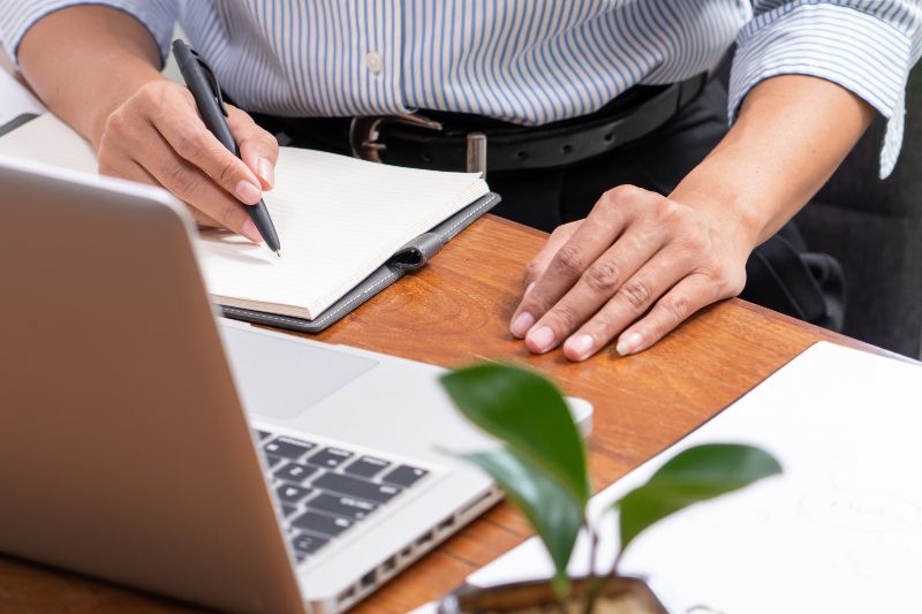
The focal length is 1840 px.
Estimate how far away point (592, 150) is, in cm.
138.1
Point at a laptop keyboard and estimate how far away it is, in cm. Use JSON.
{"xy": [329, 489], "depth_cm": 89.1}
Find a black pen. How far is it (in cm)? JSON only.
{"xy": [217, 124], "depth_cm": 119.5}
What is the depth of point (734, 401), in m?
1.000
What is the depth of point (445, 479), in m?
0.905
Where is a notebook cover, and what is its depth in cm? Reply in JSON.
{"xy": [379, 275], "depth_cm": 112.2}
